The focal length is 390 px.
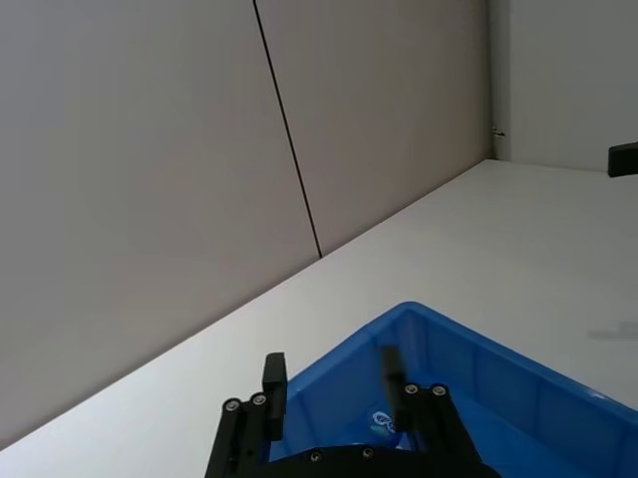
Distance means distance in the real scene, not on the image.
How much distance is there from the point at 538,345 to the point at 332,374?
7.90 inches

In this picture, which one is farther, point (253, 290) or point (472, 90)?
point (472, 90)

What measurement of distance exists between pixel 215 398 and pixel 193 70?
13.13 inches

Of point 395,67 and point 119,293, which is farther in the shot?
point 395,67

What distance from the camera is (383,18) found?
0.54 m

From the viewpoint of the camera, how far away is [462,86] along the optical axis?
2.242ft

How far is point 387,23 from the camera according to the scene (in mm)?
550

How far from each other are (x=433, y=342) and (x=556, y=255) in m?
0.24

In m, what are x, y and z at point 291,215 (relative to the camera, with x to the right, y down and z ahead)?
(-0.039, -0.023, 0.528)

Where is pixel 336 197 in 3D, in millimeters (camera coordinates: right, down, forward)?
(23, -51, 571)

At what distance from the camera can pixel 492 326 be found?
385 millimetres

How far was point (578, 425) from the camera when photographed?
9.28 inches

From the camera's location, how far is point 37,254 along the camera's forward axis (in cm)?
35.8

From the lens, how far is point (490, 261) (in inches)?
18.89

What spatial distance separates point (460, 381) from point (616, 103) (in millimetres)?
526

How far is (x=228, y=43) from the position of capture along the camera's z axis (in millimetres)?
425

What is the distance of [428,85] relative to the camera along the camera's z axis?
631mm

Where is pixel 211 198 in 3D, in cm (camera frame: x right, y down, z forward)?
(-12.5, -4.0, 45.3)

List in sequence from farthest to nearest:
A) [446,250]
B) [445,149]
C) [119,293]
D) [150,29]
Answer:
1. [445,149]
2. [446,250]
3. [119,293]
4. [150,29]

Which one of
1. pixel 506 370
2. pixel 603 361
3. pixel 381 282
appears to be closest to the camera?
pixel 506 370

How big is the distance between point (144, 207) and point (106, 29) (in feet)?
0.55

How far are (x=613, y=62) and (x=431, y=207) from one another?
327mm

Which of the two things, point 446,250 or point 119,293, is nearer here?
point 119,293
